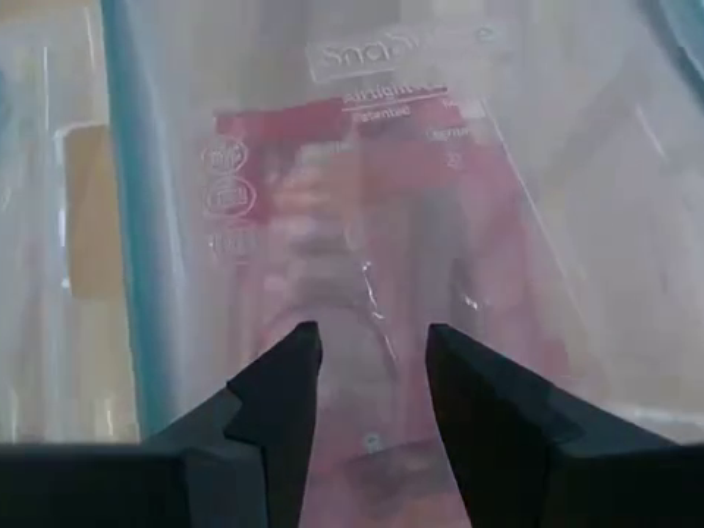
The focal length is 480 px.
- I want to know how far the spot at (x=389, y=326) is from the camera. Use inches. Reply in plain English.
- 6.0 in.
- If I drew a straight line from the spot at (x=500, y=238) to the spot at (x=602, y=219), how long would it be? Use inches. Reply in plain English.
- roughly 1.5 in
- what is distance of the spot at (x=77, y=264) to the camera
Use inches. Reply in plain English.
- Approximately 6.2 in.
- depth of the spot at (x=317, y=96)
Use inches. Reply in plain English.
- About 6.8 in from the camera.
